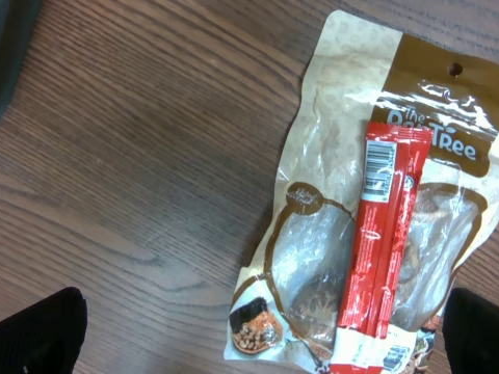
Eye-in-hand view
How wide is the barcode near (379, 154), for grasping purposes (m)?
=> 0.015m
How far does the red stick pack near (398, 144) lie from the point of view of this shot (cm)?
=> 17.7cm
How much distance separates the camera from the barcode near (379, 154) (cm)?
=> 17.8cm
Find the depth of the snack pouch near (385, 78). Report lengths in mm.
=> 186mm
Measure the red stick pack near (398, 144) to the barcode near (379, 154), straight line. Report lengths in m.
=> 0.011m
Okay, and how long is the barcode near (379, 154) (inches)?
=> 1.2in
